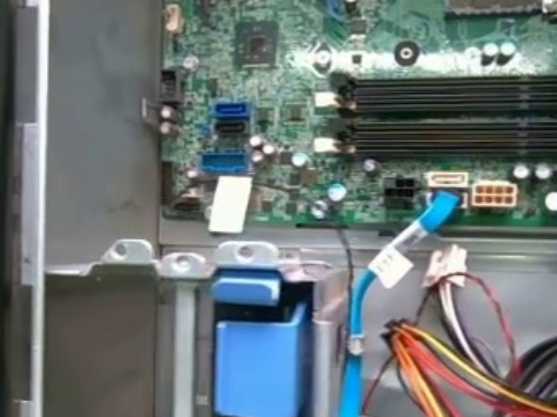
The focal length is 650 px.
How far off is the surface at (197, 199) from the surface at (404, 238)? Answer in a sentence. -> My estimate is 11.1 cm.
depth from camera for the surface at (404, 238)
Tell me briefly. -> Close to 25.9 cm.
distance camera the surface at (437, 341)
Tell me briefly. -> 25.4 cm or so.
Of the surface at (188, 171) and the surface at (280, 370), is the latter farther from the camera? (yes/no) -> no
Estimate how far from the lens the surface at (417, 8) is. Answer in a sentence. -> The camera is 31.4 cm from the surface at (417, 8).
Which is at less depth: the surface at (197, 199) or the surface at (401, 251)? Answer in a sentence. -> The closer one is the surface at (401, 251).
